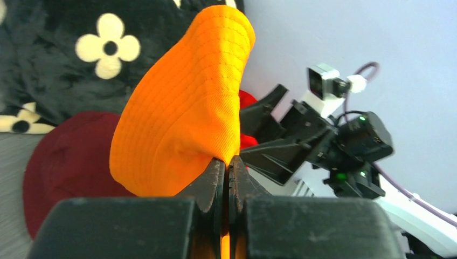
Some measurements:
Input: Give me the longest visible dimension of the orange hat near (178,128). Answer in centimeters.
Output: Roughly 14.8cm at its longest.
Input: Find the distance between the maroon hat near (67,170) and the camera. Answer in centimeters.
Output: I'd say 30.2cm.
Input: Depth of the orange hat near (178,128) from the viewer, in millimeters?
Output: It's 151mm away.
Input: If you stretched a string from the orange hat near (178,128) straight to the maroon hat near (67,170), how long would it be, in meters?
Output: The distance is about 0.240m.
